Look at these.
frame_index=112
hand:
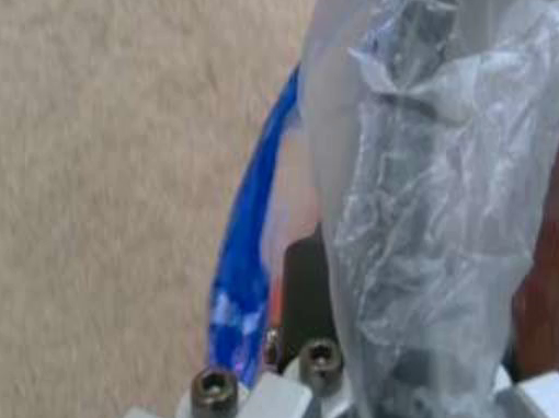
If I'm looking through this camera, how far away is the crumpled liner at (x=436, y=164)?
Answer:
94 mm
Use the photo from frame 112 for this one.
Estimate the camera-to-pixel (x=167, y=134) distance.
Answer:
336 mm
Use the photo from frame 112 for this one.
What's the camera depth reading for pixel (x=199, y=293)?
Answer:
316 mm
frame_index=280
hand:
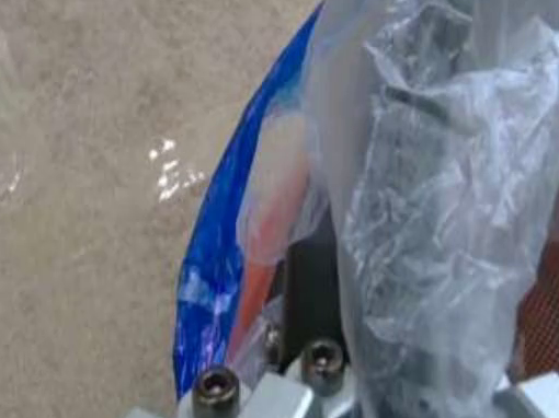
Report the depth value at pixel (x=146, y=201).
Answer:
449 mm
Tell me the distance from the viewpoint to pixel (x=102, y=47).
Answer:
478 mm
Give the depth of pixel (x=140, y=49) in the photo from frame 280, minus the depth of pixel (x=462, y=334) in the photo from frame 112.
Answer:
399 mm
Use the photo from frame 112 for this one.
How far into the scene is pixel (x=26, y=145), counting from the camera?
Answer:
313 mm
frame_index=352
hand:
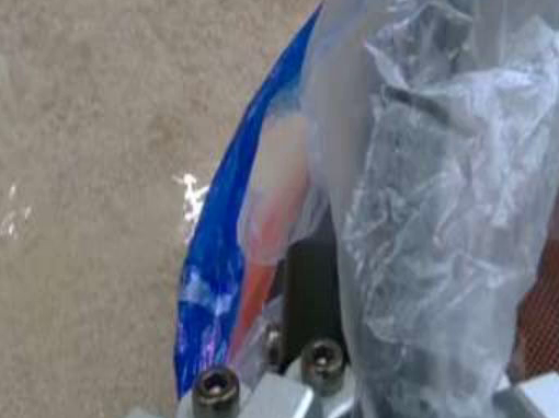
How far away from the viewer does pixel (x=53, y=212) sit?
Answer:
393 mm
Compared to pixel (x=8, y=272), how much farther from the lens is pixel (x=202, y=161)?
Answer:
60 mm
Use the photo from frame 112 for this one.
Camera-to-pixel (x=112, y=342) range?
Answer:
297 mm
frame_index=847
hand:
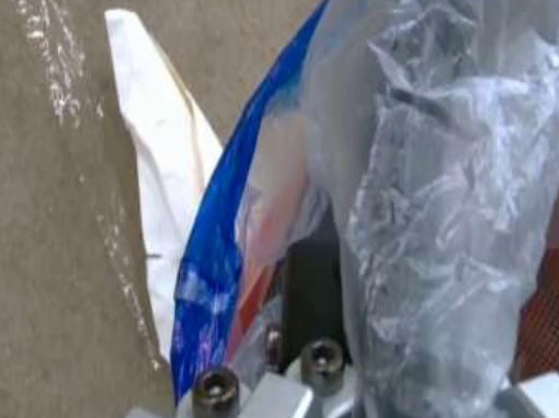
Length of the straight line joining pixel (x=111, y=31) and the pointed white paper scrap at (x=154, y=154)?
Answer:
82 mm
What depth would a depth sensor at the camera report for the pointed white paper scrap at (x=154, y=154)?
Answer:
439 mm
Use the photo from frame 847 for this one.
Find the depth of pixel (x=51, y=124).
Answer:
463 mm
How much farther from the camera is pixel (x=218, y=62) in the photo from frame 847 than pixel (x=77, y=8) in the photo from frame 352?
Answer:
105 mm
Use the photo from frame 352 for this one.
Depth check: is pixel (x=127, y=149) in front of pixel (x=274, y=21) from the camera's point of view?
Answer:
Yes
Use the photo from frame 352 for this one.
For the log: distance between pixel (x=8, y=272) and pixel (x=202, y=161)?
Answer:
150 mm
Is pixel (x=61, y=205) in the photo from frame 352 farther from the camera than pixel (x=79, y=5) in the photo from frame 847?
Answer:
No
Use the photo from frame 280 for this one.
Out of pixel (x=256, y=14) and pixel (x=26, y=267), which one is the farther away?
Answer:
Pixel (x=256, y=14)
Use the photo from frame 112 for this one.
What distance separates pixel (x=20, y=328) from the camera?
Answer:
288 mm
